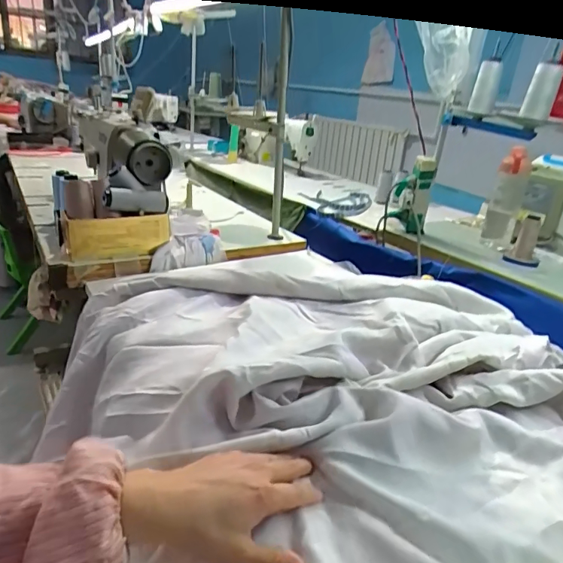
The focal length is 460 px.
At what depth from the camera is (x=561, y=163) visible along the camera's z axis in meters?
1.101

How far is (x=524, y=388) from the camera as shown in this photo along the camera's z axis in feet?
1.781

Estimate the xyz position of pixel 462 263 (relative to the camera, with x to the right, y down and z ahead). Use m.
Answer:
(0.412, -0.042, 1.042)

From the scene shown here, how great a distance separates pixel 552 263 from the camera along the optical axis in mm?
1058

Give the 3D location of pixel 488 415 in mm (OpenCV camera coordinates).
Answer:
(228, 148, 506)

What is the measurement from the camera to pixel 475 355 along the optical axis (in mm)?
542

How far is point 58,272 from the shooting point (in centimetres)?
80.9

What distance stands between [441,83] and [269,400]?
86.2cm

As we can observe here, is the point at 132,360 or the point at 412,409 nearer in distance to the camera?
the point at 412,409

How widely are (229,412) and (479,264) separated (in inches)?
30.17

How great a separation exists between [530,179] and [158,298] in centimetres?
88.7

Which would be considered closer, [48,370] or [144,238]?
[144,238]

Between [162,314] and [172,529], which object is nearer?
[172,529]

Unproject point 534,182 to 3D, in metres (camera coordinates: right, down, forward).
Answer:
(0.598, -0.234, 1.082)

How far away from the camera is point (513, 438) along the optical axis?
19.23 inches

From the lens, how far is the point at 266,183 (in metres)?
2.065

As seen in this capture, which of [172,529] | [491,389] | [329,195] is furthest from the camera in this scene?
[329,195]

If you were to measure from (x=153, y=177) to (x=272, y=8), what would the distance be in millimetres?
482

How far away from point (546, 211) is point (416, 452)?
2.959 feet

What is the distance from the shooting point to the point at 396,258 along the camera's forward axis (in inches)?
45.66

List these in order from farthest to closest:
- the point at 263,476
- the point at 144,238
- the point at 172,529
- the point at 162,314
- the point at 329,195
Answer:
the point at 329,195
the point at 144,238
the point at 162,314
the point at 263,476
the point at 172,529

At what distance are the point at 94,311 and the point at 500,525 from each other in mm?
585

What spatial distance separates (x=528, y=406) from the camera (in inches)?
21.71
